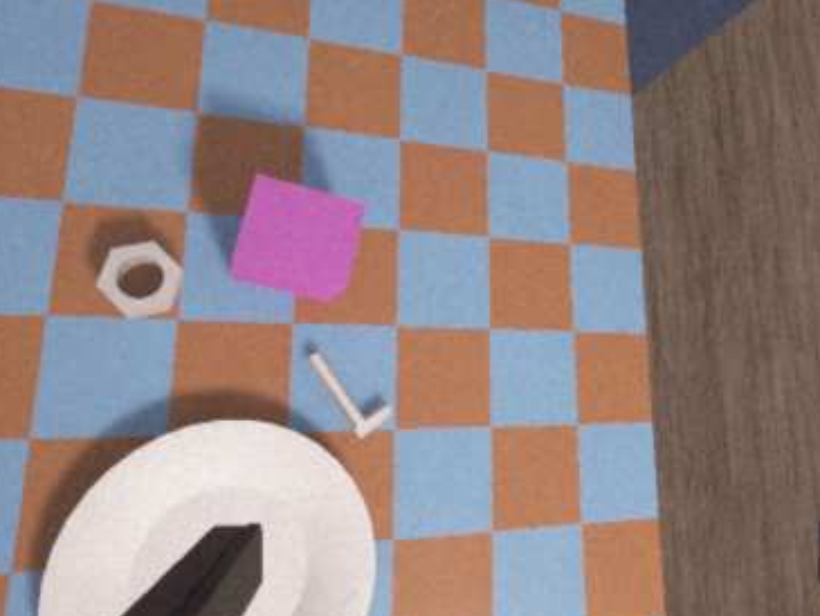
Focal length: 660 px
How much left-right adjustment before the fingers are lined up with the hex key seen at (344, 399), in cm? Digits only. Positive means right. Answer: -8.1
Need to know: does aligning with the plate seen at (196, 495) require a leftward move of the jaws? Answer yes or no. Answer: yes
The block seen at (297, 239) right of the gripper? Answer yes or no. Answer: no
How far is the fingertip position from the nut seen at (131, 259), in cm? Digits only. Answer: 28.1
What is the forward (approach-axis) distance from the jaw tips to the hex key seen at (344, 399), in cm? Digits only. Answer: 23.6
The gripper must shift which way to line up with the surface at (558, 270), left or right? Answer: right
